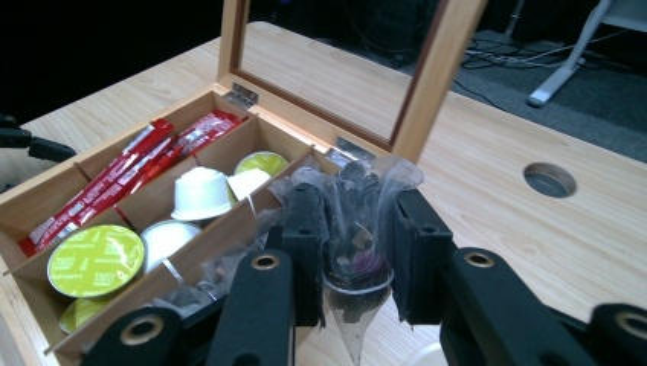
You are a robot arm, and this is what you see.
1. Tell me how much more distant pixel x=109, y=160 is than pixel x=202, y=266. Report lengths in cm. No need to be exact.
6cm
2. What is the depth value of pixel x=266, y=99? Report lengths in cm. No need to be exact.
31cm
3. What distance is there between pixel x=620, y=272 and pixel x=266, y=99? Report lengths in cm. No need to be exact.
33cm
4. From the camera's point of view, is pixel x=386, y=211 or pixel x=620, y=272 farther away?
pixel x=620, y=272
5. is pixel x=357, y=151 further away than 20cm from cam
yes
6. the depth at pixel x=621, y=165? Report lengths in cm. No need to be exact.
35cm
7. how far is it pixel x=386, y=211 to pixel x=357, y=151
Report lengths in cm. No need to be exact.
17cm
